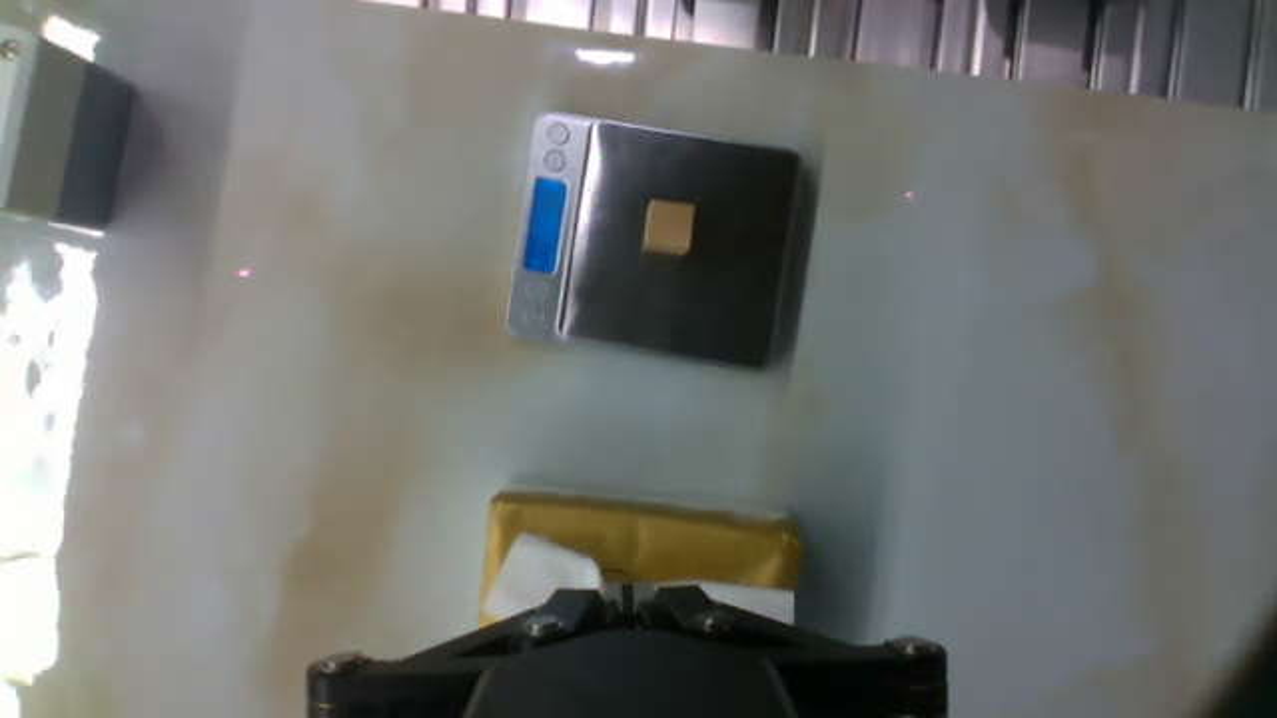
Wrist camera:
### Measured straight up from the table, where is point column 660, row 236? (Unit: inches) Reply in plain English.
Measured up from the table, point column 660, row 236 is at 1.1 inches.

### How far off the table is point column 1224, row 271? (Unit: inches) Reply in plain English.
Measured up from the table, point column 1224, row 271 is at 0.0 inches.

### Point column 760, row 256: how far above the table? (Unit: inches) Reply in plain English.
Point column 760, row 256 is 0.6 inches above the table.

